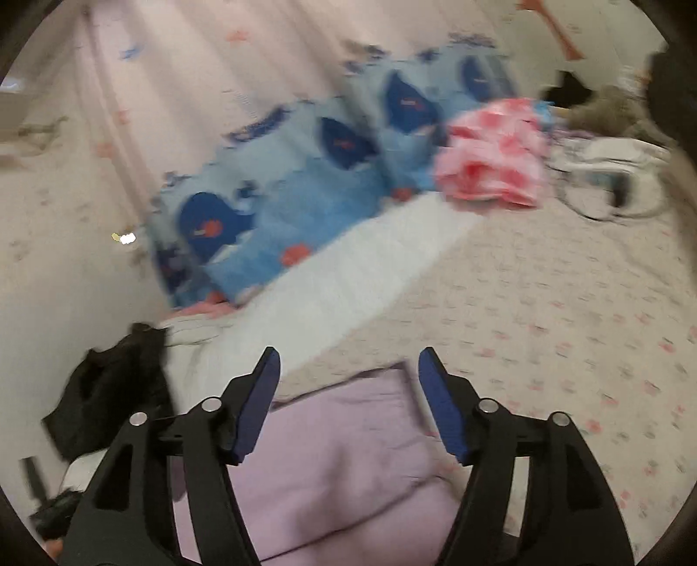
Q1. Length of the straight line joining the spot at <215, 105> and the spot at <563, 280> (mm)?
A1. 915

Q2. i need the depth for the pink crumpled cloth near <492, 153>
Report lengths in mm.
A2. 504

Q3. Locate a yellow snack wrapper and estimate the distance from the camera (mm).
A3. not visible

